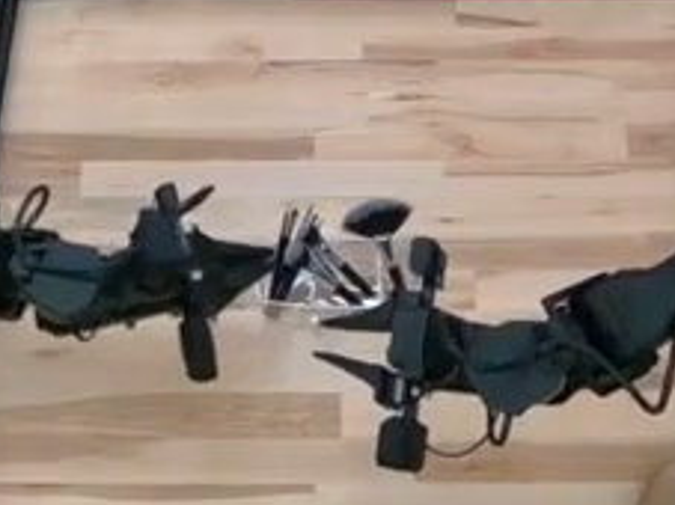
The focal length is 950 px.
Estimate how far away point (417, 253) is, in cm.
77.5
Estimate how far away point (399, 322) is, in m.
0.712
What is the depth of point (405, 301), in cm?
77.4
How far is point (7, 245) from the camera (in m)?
0.825
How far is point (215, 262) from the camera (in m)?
0.889
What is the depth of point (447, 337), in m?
0.720
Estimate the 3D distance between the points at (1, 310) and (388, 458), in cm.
35.0
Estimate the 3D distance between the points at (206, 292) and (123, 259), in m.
0.080
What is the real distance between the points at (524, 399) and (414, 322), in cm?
10.0
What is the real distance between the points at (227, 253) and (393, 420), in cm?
23.2
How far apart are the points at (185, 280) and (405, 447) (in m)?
0.252
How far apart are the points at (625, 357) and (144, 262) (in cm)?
39.8
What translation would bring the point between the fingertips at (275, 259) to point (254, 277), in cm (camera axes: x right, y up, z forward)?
-1.8, -1.4, -1.7
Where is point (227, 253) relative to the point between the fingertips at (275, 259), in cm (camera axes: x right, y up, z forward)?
-4.3, 0.7, -1.3
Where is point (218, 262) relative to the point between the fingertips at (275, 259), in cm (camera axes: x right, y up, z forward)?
-5.3, -0.3, -0.1
